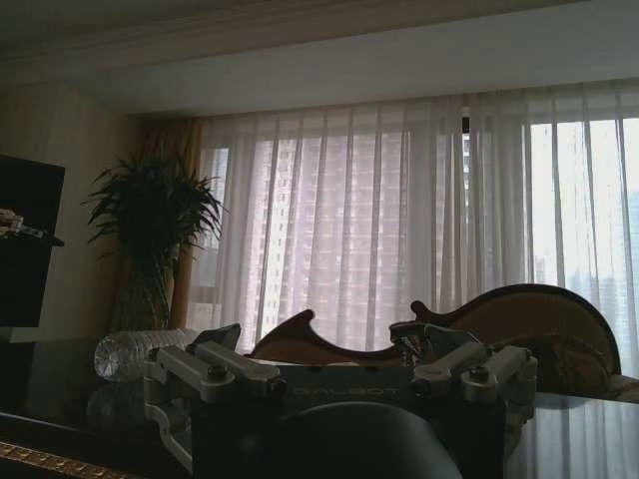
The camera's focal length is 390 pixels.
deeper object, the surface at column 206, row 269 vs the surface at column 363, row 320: The surface at column 206, row 269
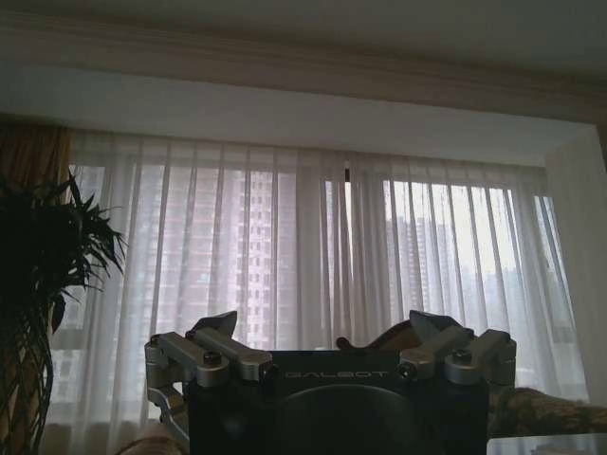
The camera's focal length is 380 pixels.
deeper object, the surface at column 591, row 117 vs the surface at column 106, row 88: The surface at column 591, row 117
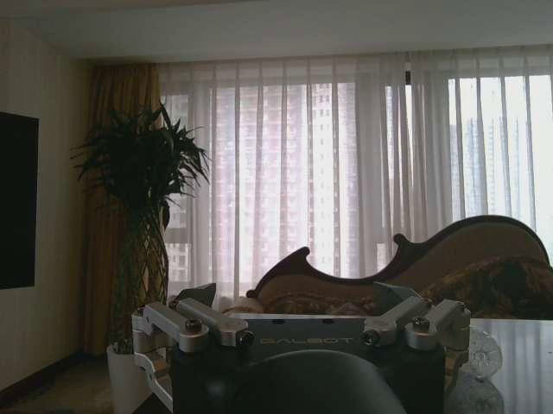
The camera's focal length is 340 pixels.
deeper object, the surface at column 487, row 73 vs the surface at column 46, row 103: The surface at column 487, row 73
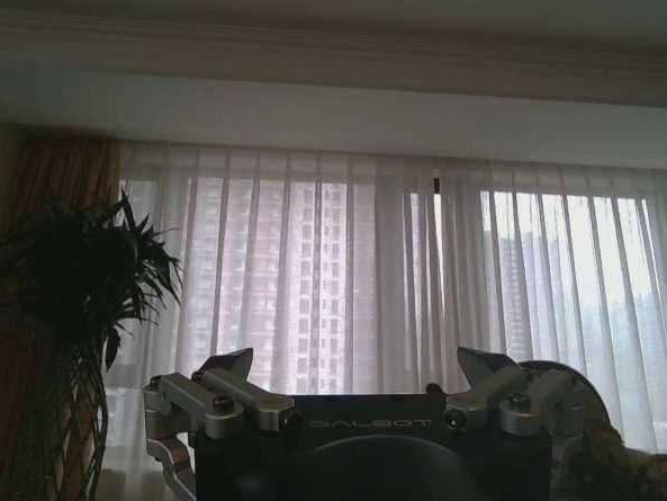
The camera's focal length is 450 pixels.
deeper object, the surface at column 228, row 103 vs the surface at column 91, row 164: The surface at column 91, row 164
